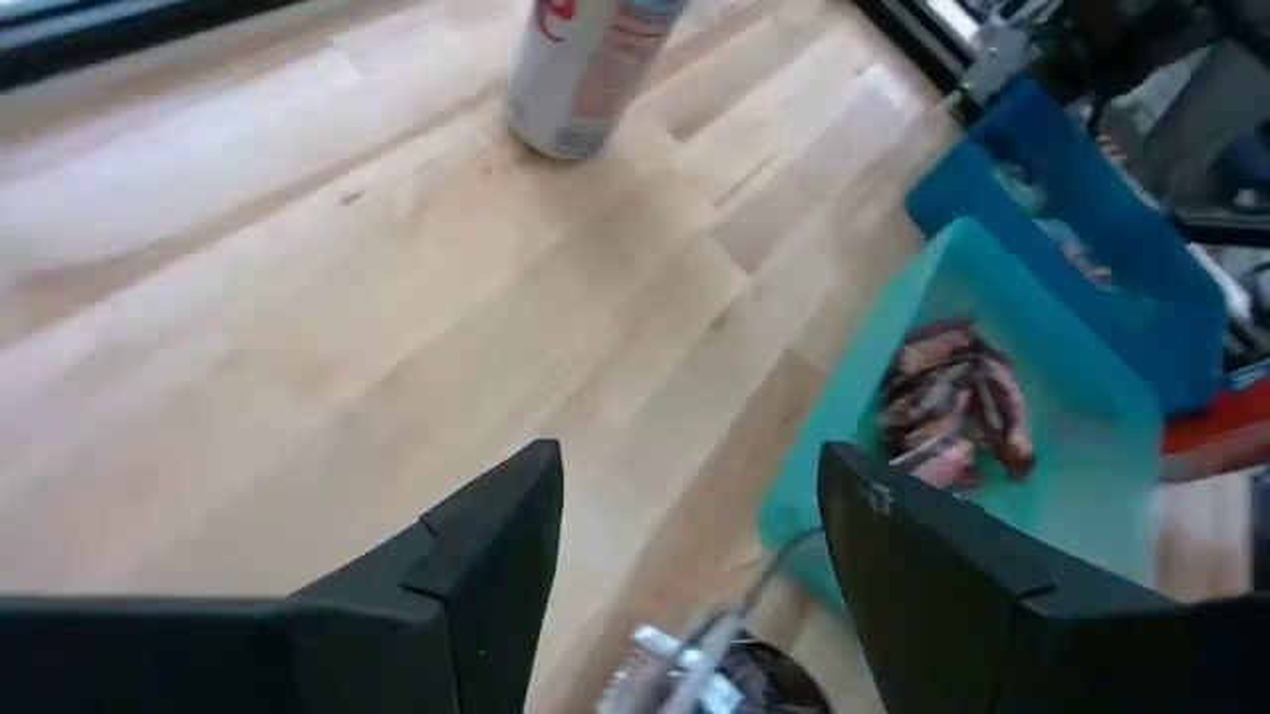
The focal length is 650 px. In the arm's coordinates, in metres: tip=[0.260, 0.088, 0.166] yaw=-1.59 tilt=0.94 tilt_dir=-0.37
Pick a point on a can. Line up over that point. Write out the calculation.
Can: pixel (592, 40)
Going straight down, the gripper lands at: (474, 614)
Error right in the picture: about 0.005 m
Error up in the picture: about 0.235 m
Picture right, in the arm's axes = (cos(yaw), sin(yaw)) = (cos(-1.59), sin(-1.59)) = (-0.019, -1.000)
Picture up, in the arm's axes = (-sin(yaw), cos(yaw)) = (1.000, -0.019)
Move = error right * picture right + error up * picture up = 0.005 * (-0.019, -1.000) + 0.235 * (1.000, -0.019) = (0.235, -0.009) m
Goal = tip + move = (0.260, 0.088) + (0.235, -0.009) = (0.495, 0.079) m
Length of the move = sqrt(0.235^2 + (-0.009)^2) = 0.235 m
Lined up before the move (within 0.02 m)? 0.235 >= 0.02, so no
